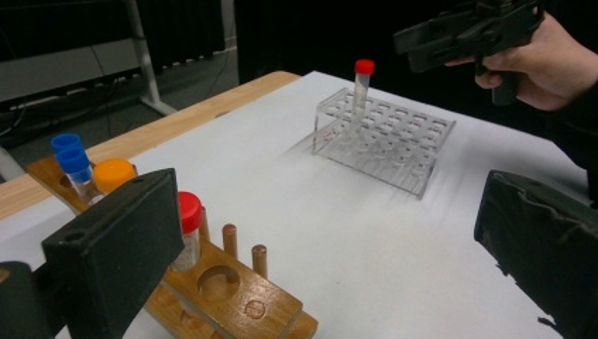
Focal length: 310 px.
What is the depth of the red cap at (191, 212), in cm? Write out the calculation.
True span ≈ 1.9 cm
Endpoints: (189, 193), (193, 229)
Apparent span = √((193 - 189)² + (229 - 193)²) = 36 px
Depth = focal length · true span / apparent span = 310 · 1.9 / 36 = 16.4 cm
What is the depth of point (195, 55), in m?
2.429
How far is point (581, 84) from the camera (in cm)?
29.7
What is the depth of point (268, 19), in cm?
142.9
